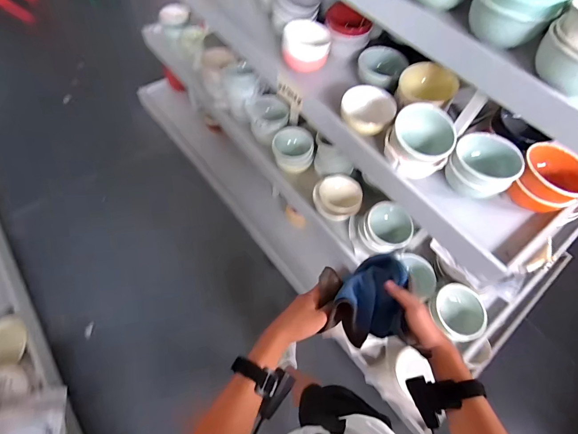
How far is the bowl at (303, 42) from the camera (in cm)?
98.9
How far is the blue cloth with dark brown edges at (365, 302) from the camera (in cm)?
53.3
